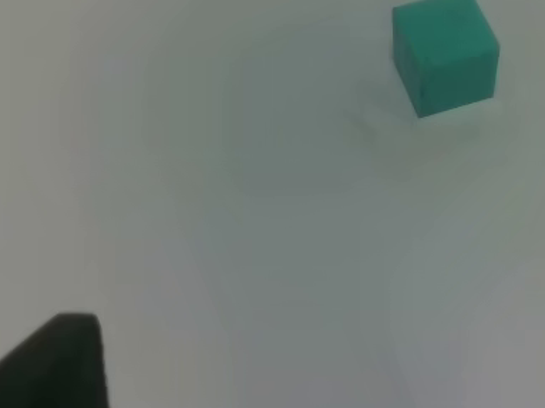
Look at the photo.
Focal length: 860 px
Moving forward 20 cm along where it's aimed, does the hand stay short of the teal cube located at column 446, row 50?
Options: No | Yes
Yes
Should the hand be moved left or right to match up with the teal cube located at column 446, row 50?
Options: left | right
right
